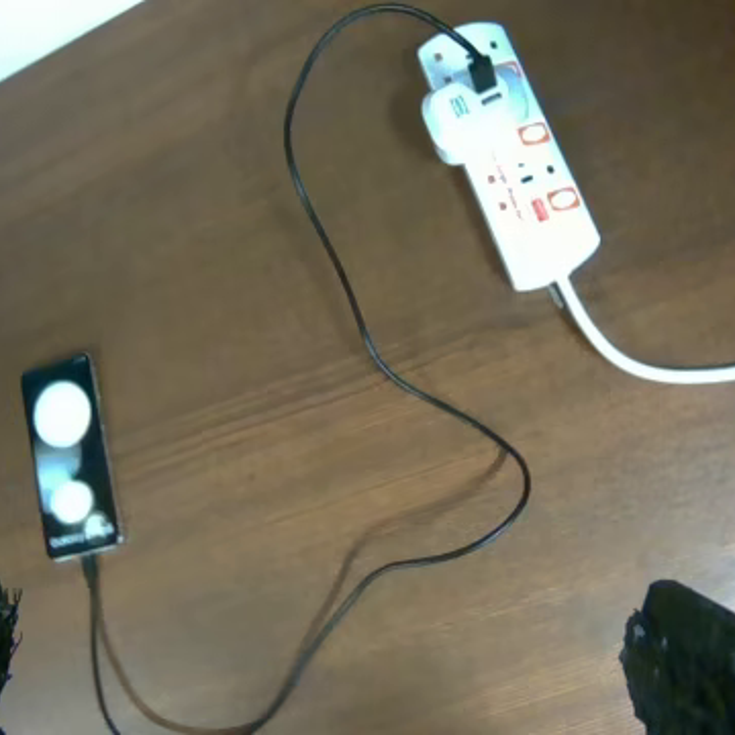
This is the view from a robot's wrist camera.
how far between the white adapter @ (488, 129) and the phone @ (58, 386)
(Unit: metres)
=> 0.405 m
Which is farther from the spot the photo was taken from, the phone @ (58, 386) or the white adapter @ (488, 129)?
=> The phone
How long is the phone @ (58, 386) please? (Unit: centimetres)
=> 16.3 cm
